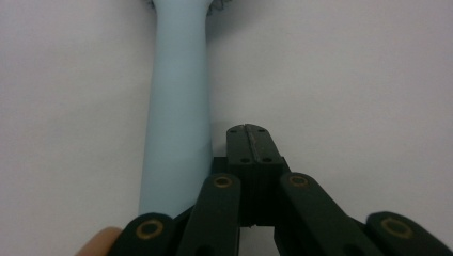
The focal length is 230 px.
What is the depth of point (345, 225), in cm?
5.2
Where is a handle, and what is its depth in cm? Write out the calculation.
Pixel: (178, 123)
Endpoints: (149, 105), (208, 109)
Span in the image = sqrt((208 - 149)**2 + (109 - 105)**2) = 59 px
Physical span ~ 2.1 cm
Distance = focal length * physical span / span in the image = 230 * 2.1 / 59 = 8.2 cm
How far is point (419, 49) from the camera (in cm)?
12.9
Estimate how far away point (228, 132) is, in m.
0.091
